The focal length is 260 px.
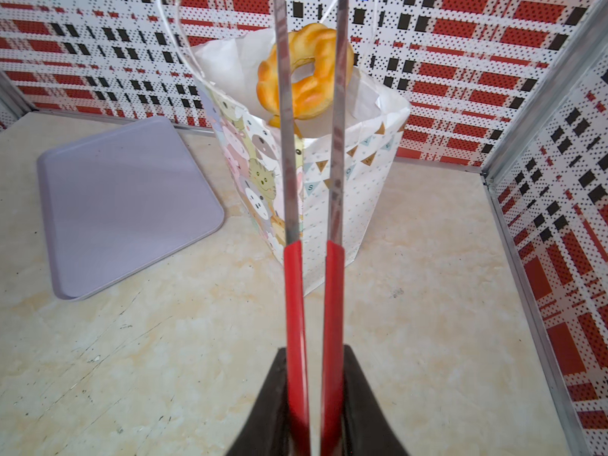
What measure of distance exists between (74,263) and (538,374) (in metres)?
0.716

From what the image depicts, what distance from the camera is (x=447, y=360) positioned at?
353mm

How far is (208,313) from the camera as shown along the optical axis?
0.391m

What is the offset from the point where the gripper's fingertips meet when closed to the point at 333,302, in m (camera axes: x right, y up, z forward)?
(0.005, 0.029, -0.021)

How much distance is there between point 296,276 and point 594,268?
0.509m

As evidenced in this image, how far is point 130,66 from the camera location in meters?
0.591

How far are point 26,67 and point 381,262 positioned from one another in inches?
35.63

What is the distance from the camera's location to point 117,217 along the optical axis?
1.601 ft

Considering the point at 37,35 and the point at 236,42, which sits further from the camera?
the point at 37,35

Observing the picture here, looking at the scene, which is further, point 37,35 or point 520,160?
point 37,35

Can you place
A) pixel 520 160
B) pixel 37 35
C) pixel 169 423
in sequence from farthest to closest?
pixel 37 35 → pixel 520 160 → pixel 169 423

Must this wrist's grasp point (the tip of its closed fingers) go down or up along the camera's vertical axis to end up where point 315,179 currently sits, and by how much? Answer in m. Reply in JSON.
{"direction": "up", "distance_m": 0.089}

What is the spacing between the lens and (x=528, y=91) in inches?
18.32

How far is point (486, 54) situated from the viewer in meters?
0.439

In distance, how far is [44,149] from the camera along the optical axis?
23.21 inches

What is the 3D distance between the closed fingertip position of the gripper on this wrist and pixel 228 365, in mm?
304

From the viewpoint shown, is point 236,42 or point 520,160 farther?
point 520,160

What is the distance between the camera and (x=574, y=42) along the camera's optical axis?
0.389 metres

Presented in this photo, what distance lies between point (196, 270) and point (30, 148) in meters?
0.515

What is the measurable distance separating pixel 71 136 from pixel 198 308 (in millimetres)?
543

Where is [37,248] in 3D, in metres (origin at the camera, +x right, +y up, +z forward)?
(-0.447, -0.032, 0.450)

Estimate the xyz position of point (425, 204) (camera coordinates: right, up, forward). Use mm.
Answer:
(249, 45, 510)

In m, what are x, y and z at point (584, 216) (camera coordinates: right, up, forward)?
(0.437, 0.017, 0.377)

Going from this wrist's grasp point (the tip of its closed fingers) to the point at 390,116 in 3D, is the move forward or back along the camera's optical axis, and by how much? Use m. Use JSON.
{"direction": "forward", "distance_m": 0.124}

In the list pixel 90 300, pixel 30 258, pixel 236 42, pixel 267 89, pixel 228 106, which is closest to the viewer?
pixel 228 106

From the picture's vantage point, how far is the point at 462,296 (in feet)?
1.325

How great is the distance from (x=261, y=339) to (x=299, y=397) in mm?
326
